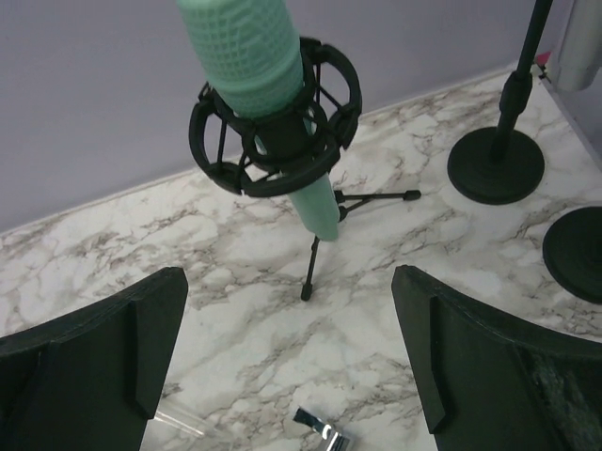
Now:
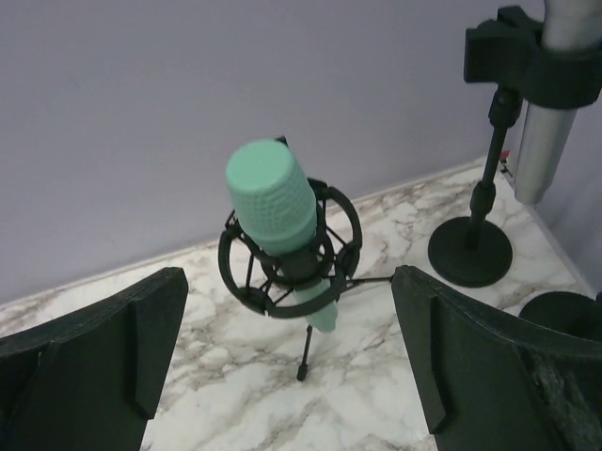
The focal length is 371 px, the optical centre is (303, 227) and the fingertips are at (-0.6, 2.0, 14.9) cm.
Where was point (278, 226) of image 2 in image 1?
[246, 66]
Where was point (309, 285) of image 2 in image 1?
[298, 165]
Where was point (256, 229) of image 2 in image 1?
[219, 73]
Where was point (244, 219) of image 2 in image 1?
[202, 57]
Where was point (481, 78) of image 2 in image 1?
out of view
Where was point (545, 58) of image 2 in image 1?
out of view
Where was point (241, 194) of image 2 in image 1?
[191, 9]
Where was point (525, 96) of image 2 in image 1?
out of view
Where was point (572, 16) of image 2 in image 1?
out of view
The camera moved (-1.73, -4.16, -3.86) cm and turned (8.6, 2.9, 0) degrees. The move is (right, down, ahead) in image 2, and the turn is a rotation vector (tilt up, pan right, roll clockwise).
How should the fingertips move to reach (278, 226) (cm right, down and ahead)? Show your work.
Same point in image 1: (246, 66)
Lens distortion: small
Corrected for the turn = (246, 66) rotated by (-8.6, -2.9, 0) degrees = (230, 127)
Disparity in y = 127 - 226 = -99 px
Pixels from centre = 127 - 227 = -100 px
Depth = (focal length × move down - pixels from centre × move ahead) / disparity = (371 × (-4.16) - (-100) × (-3.86)) / (-99) = (-1543.36 - 386) / (-99) = -1929.36 / (-99) = 19.5 cm
Right of the camera = (x - centre x) × depth / focal length = (278 - 303) × 19.5 / 371 = -1.3 cm
Down from the camera = (y - centre y) × depth / focal length = (226 - 227) × 19.5 / 371 = -0.1 cm
Offset = (right, down, depth) - fingertips = (-1.3, -0.1, 19.5) - (-0.6, 2.0, 14.9) = (-0.7, -2.1, 4.6) cm
Between the fingers? no
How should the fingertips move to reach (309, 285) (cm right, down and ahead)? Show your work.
Same point in image 1: (298, 165)
Lens distortion: small
Corrected for the turn = (298, 165) rotated by (-8.6, -2.9, 0) degrees = (279, 221)
Disparity in y = 221 - 285 = -64 px
Pixels from centre = 221 - 227 = -6 px
Depth = (focal length × move down - pixels from centre × move ahead) / disparity = (371 × (-4.16) - (-6) × (-3.86)) / (-64) = (-1543.36 - 23.16) / (-64) = -1566.52 / (-64) = 24.5 cm
Right of the camera = (x - centre x) × depth / focal length = (309 - 303) × 24.5 / 371 = 0.4 cm
Down from the camera = (y - centre y) × depth / focal length = (285 - 227) × 24.5 / 371 = 3.8 cm
Offset = (right, down, depth) - fingertips = (0.4, 3.8, 24.5) - (-0.6, 2.0, 14.9) = (1.0, 1.8, 9.6) cm
Between the fingers? no
